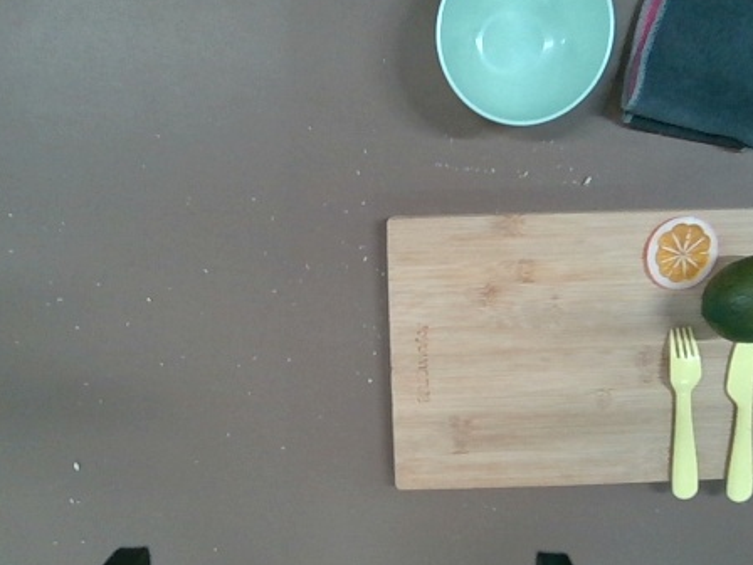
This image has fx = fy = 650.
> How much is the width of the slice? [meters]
About 0.056 m, judging by the image.
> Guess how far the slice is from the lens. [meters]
The depth is 0.509 m.
